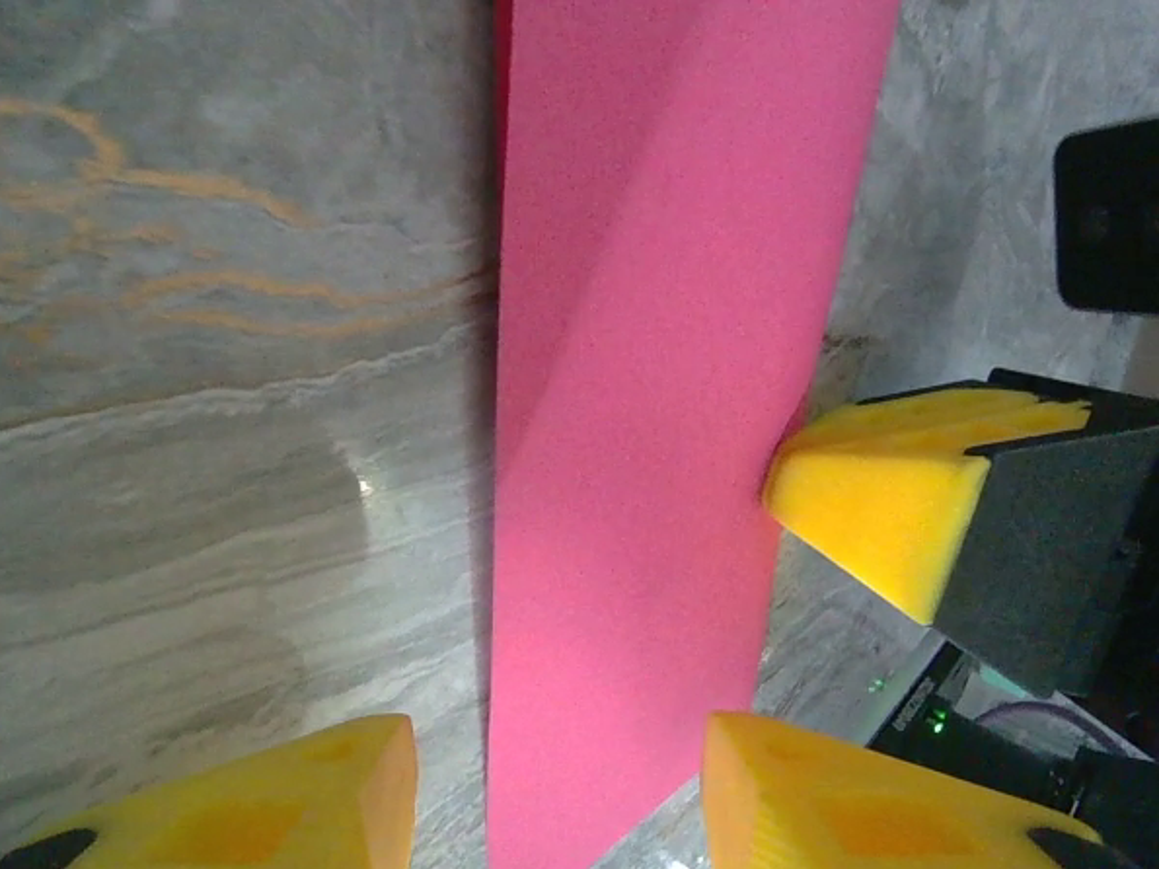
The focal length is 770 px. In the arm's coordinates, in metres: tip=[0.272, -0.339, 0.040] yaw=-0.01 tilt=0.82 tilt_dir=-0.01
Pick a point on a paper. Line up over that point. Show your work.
Paper: pixel (684, 151)
Where the gripper would land: (429, 665)
Offset right in the picture ≈ 0.050 m
Offset up in the picture ≈ 0.066 m
Picture right, in the arm's axes = (cos(yaw), sin(yaw)) = (cos(-0.01), sin(-0.01)) = (1.000, -0.010)
Picture up, in the arm's axes = (-sin(yaw), cos(yaw)) = (0.010, 1.000)
Move = offset right × picture right + offset up × picture up = 0.050 × (1.000, -0.010) + 0.066 × (0.010, 1.000) = (0.051, 0.066) m
New position = tip + move = (0.272, -0.339) + (0.051, 0.066) = (0.323, -0.273) m
Distance to move = √(0.051² + 0.066²) = 0.083 m
Already lined up (within 0.02 m)? 0.083 ≥ 0.02, so no
